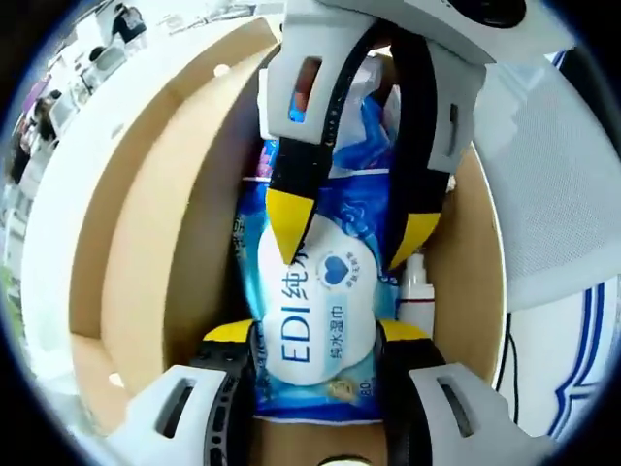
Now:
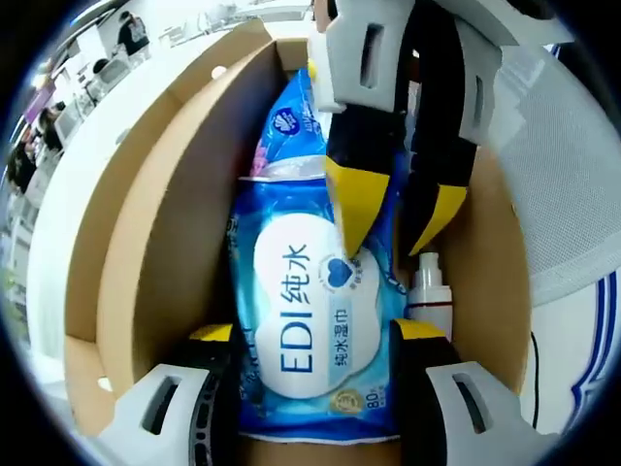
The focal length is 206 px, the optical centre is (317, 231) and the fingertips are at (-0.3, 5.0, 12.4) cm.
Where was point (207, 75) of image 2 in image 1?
[209, 72]
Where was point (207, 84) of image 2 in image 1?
[209, 82]
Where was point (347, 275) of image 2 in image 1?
[344, 273]
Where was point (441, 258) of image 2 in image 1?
[426, 259]
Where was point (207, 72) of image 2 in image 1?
[209, 69]
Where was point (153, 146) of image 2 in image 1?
[155, 142]
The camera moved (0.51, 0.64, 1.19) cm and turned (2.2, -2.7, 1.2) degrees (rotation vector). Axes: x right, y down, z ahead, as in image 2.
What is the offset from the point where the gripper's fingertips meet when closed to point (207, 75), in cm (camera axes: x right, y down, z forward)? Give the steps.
Same point in image 1: (209, 72)
Lens distortion: too large to triangulate
Depth by eye: about 15.6 cm
Right of the camera: about -12.5 cm
Down from the camera: about -17.7 cm
From the fingertips = (right, down, depth) - fingertips = (-12.5, -17.7, 15.6) - (-0.3, 5.0, 12.4) = (-12.2, -22.7, 3.2) cm
If I closed now, would that point be between the fingertips? no
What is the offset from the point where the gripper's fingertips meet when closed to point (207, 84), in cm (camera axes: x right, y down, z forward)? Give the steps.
Same point in image 1: (209, 82)
Lens distortion: too large to triangulate
Depth by eye: about 16.4 cm
Right of the camera: about -12.5 cm
Down from the camera: about -16.7 cm
From the fingertips = (right, down, depth) - fingertips = (-12.5, -16.7, 16.4) - (-0.3, 5.0, 12.4) = (-12.2, -21.7, 4.0) cm
If I closed now, would that point be between the fingertips? no
